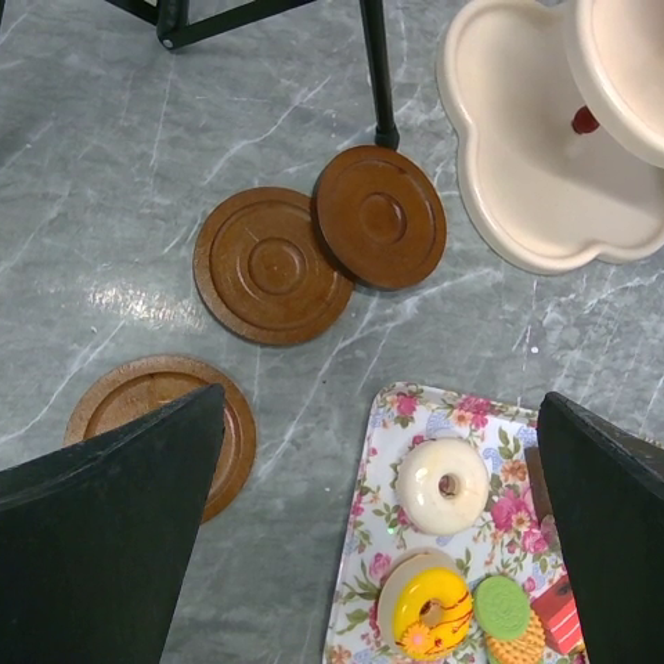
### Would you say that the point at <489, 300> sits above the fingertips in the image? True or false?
true

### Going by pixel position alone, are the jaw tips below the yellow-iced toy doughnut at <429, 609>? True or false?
false

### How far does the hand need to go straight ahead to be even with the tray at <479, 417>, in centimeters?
approximately 14.4 centimeters

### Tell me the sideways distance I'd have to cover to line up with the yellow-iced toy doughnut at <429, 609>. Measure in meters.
right 0.026 meters

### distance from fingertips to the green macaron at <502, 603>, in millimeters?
approximately 323 millimeters

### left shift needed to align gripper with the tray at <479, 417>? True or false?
false

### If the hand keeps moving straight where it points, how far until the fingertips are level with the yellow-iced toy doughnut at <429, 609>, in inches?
approximately 0.5 inches

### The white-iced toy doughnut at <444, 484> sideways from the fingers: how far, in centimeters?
right 3.7 centimeters

